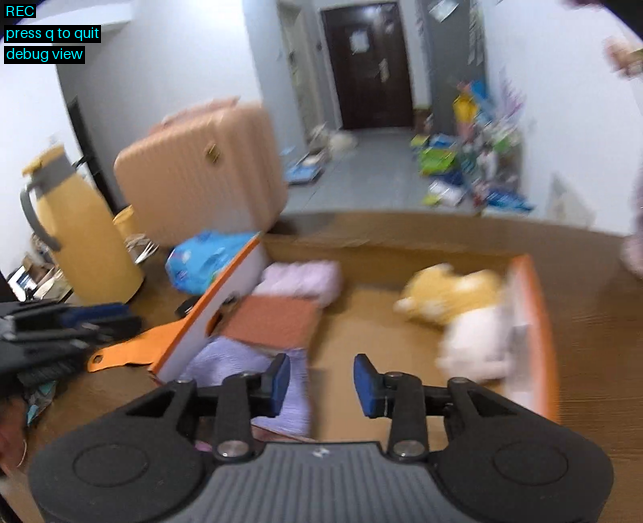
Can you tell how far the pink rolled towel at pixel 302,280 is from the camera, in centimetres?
34.5
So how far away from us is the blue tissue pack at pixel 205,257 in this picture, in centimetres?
39.2
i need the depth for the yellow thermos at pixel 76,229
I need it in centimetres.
34.1
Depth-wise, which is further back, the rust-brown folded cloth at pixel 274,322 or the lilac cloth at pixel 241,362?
rust-brown folded cloth
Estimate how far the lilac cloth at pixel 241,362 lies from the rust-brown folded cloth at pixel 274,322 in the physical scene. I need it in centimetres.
5.9
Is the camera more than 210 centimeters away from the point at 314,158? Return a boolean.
true
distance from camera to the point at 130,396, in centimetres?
29.7
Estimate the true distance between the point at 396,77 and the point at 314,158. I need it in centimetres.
197.1
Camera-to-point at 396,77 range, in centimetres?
333.3
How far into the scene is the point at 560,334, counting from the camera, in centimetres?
25.8
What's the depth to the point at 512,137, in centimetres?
132.8
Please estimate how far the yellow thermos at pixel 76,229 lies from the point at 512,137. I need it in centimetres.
196.4
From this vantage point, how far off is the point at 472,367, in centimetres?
22.5
